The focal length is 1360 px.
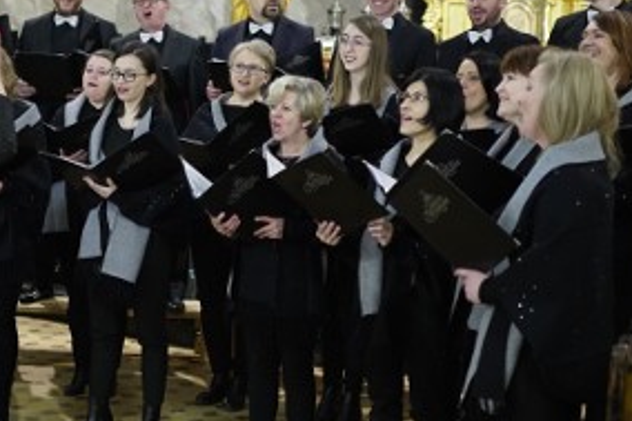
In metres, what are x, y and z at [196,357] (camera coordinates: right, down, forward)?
(-0.62, 0.77, 7.12)

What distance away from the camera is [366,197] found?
174 inches

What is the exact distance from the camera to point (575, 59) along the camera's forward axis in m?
3.55

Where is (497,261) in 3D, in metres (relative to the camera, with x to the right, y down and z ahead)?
(0.46, 0.13, 3.57)

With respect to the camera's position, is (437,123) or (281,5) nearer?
(437,123)

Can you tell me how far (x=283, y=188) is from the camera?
15.2 feet

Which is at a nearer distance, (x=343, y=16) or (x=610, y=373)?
(x=610, y=373)

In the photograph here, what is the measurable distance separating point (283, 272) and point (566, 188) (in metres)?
1.60

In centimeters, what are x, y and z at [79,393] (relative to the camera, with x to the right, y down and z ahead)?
(-110, 85, 626)

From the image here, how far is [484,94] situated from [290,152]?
2.30 ft

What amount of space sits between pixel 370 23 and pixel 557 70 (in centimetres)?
188

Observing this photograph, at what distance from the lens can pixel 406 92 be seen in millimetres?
4594

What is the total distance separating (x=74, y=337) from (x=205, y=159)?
1510 millimetres

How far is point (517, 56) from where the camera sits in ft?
13.6

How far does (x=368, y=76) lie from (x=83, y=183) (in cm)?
119

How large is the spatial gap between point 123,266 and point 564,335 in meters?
2.25

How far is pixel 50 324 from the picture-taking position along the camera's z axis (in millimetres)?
7756

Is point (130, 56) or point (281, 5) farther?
point (281, 5)

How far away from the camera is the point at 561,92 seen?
3.49 meters

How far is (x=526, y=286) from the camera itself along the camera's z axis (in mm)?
3416

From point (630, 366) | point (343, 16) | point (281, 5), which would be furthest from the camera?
point (343, 16)

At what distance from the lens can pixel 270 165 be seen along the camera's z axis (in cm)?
468

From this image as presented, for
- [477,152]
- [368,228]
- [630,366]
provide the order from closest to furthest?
[630,366], [477,152], [368,228]
